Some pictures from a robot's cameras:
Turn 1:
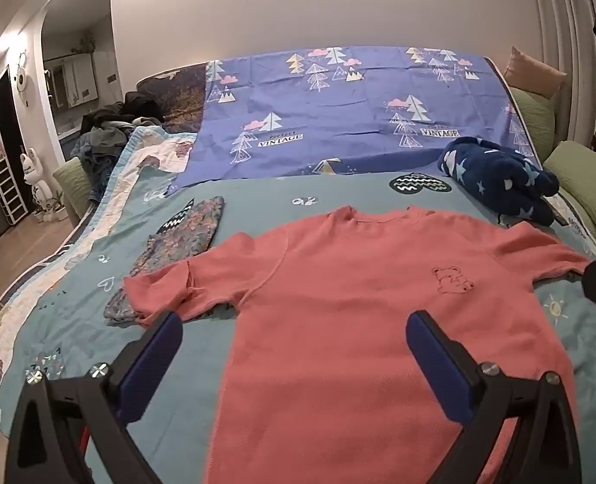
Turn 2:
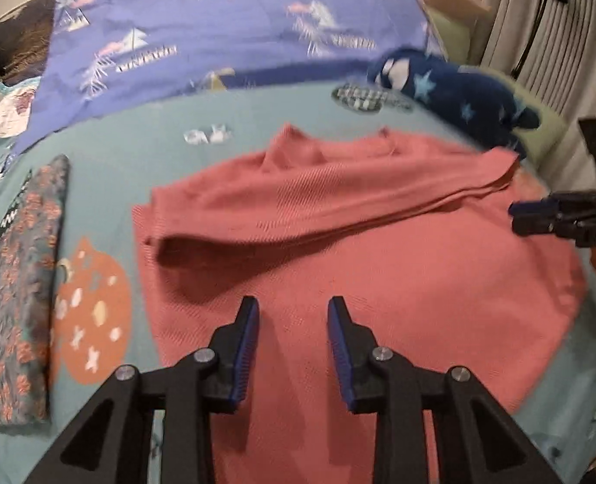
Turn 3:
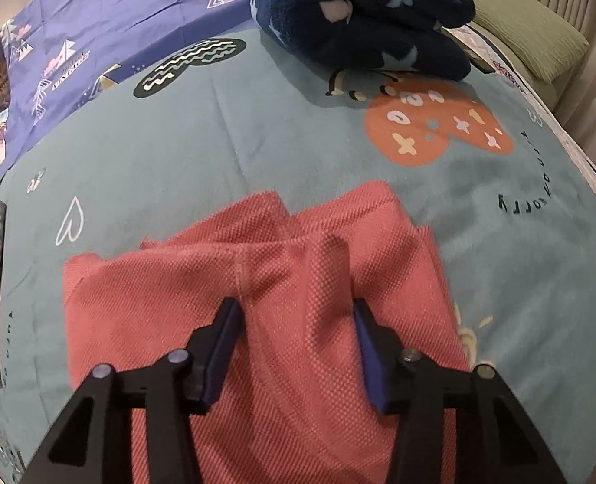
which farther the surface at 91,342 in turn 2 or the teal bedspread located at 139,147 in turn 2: The teal bedspread located at 139,147 in turn 2
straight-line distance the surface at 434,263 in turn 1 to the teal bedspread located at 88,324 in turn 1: 63.0 centimeters
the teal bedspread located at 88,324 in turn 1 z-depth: 40.4 centimeters
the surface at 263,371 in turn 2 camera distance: 11.4 centimeters
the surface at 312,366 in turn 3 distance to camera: 9.5 centimeters
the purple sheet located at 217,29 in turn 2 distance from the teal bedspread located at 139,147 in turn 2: 55.0 centimeters
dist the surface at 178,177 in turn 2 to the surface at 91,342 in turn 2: 14.8 centimeters
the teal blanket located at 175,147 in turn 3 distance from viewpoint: 18.8 centimeters
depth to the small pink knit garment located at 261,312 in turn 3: 11.3 centimeters
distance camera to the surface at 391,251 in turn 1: 34.2 centimeters
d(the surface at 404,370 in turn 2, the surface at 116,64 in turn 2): 80.5 centimeters
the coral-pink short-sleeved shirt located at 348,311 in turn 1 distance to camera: 27.1 centimeters
